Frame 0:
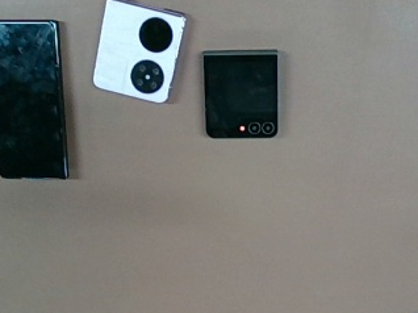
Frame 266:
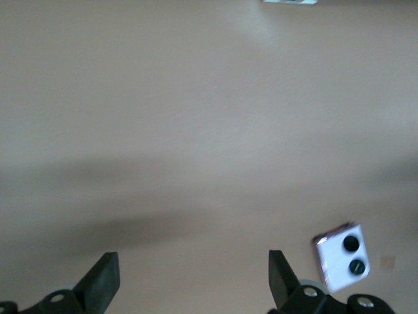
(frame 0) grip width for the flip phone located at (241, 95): 7 cm.
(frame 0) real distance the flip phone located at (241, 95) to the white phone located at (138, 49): 11 cm.
